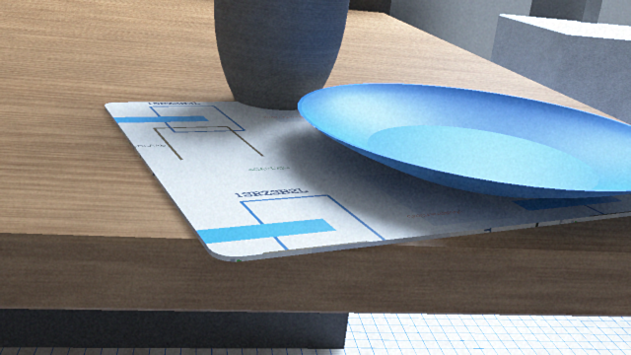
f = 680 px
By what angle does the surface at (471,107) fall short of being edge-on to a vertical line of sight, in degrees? About 66°
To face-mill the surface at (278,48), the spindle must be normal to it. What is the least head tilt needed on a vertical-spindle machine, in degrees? About 79°
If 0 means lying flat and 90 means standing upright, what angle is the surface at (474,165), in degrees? About 0°
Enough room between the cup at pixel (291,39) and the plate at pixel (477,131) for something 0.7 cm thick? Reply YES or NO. YES
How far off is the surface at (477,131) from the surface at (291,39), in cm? About 12.2 cm
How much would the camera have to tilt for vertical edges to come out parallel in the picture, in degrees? About 19°
